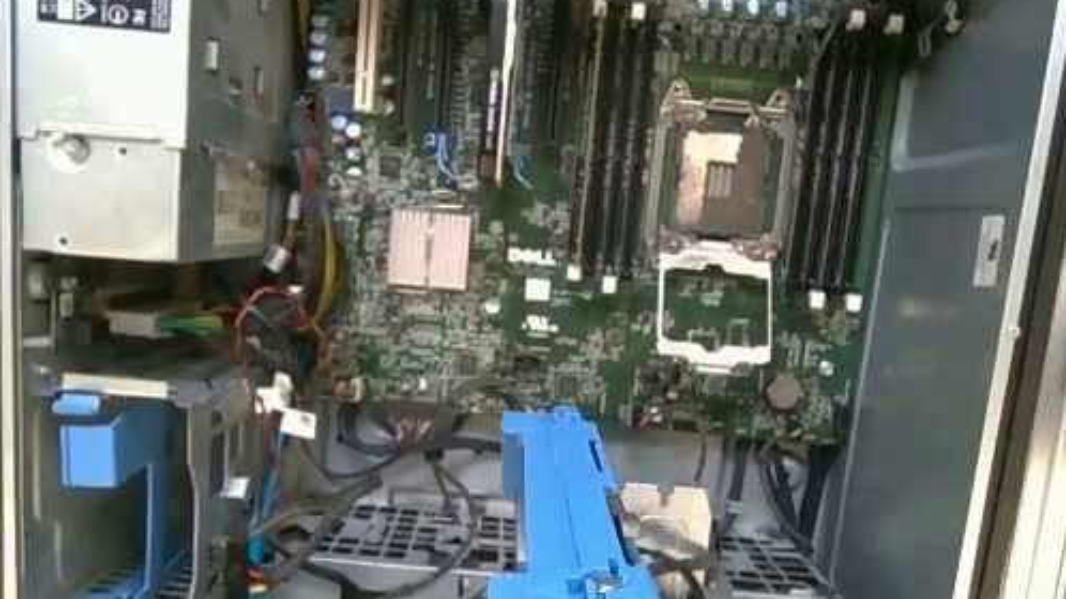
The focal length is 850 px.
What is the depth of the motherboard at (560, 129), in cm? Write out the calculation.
Real span: about 31.5 cm
Endpoints: (324, 108), (885, 160)
Span in the image = sqrt((885 - 324)^2 + (160 - 108)^2) = 563 px
Depth = focal length * real span / span in the image = 850 * 31.5 / 563 = 47.6 cm
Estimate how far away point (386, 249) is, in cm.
48.2
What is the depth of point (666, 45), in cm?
46.3
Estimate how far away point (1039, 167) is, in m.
0.334
